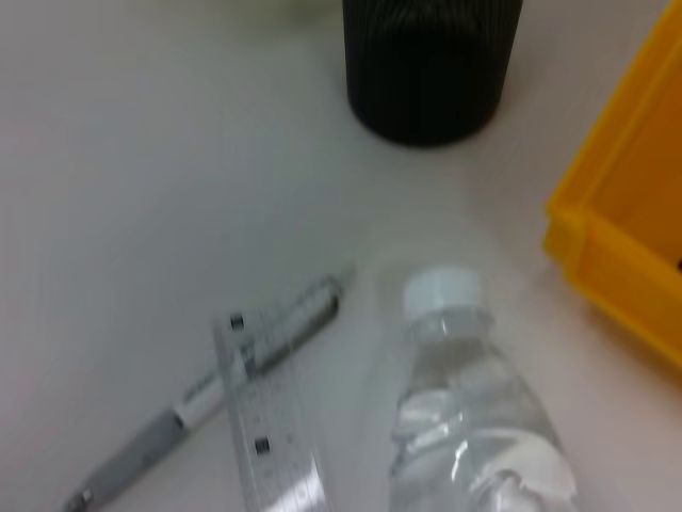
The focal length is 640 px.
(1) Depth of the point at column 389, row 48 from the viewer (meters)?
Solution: 0.278 m
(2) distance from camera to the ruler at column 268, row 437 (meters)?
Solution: 0.252 m
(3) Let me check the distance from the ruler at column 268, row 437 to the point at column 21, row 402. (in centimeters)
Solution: 10.4 cm
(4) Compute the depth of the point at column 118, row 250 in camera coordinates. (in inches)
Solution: 11.8 in
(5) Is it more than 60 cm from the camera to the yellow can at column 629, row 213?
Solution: Nope
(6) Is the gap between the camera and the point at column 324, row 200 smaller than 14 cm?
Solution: Nope
